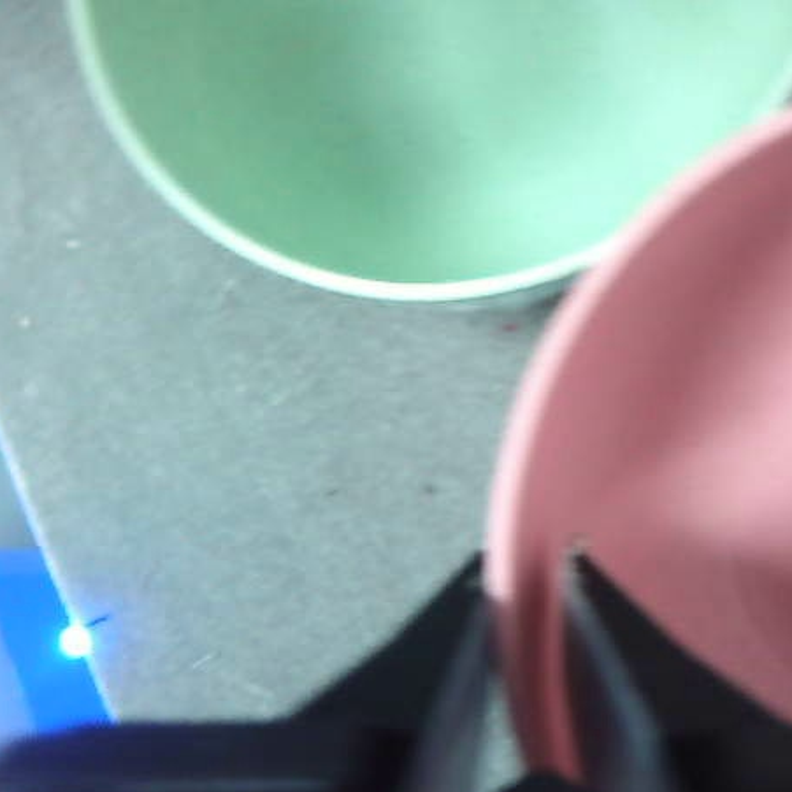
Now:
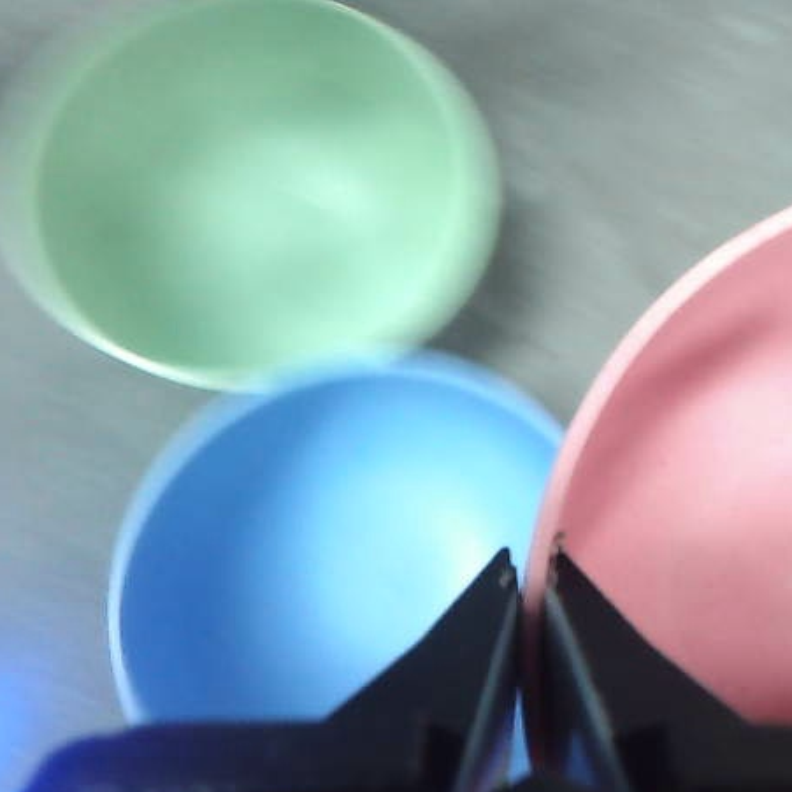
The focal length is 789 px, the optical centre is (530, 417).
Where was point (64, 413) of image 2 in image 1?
[195, 297]
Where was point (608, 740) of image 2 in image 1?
on the gripper
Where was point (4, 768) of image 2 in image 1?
hidden
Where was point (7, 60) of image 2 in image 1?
out of view
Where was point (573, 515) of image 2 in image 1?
moved
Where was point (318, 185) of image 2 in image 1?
out of view
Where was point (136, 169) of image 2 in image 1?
out of view
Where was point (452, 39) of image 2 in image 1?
out of view
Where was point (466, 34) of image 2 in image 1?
out of view
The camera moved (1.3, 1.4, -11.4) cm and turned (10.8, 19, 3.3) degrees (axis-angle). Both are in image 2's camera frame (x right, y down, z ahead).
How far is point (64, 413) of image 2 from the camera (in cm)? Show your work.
Match in image 1: (195, 297)
Lens distortion: small
Without the rotation = (195, 297) rotated by (-10.8, -19, -3.3) degrees = (-179, 470)
Parallax in x = -179 − 64 = -243 px
Pixels from centre = -179 − 530 = -709 px
Depth = (focal length × move right − pixels from centre × move ahead) ÷ parallax = (789 × 1.3 − (-709) × (-11.4)) ÷ (-243) = (1025.7 − 8082.6) ÷ (-243) = -7056.9 ÷ (-243) = 29.0 cm
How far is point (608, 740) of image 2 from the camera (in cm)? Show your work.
Match in image 1: it moves with the camera, so can't triangulate
Depth by eye ≈ 7.5 cm
